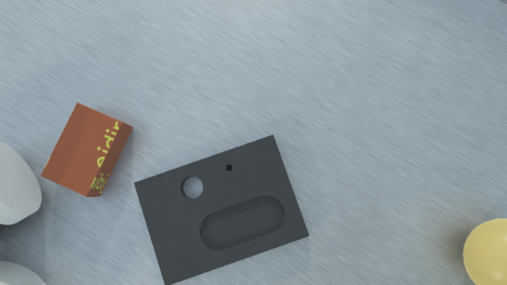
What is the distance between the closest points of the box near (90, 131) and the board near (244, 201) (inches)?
0.9 inches
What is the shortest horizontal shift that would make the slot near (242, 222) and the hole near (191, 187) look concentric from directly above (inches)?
1.9 inches
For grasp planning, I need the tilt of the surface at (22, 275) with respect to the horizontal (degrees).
90 degrees
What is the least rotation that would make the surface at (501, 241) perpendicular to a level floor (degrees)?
40 degrees
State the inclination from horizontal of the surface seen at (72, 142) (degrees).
0 degrees
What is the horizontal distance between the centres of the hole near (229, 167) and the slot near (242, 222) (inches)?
1.7 inches
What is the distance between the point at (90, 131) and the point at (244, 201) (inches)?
5.0 inches
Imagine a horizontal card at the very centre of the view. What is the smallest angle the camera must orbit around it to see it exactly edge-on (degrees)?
83 degrees
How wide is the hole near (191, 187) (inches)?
0.7 inches
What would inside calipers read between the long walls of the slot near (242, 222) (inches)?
1.1 inches
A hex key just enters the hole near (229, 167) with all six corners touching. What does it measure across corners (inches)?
0.2 inches
